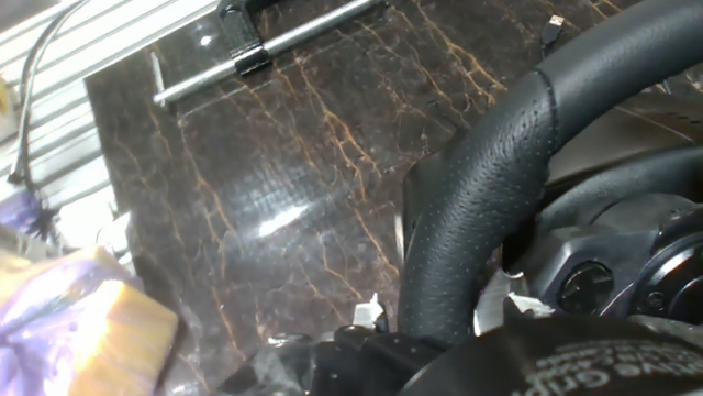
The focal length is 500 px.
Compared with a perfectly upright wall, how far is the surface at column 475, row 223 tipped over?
44°.
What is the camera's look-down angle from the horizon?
61°.
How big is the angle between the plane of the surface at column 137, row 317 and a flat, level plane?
83°.
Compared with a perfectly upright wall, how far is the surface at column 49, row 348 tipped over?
63°.
